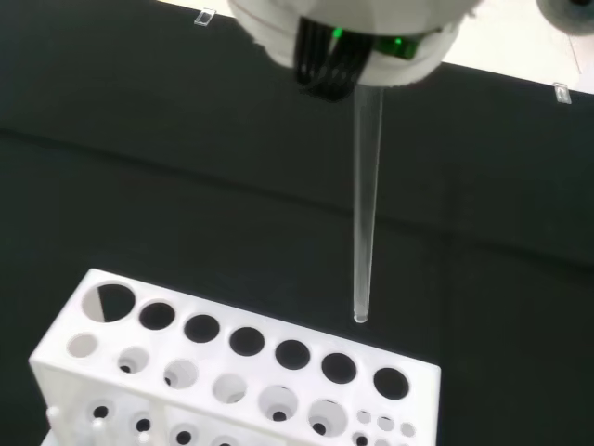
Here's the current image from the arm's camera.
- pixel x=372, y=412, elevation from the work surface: 0.086 m
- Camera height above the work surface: 0.378 m
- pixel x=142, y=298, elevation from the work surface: 0.085 m
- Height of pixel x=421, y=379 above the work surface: 0.087 m
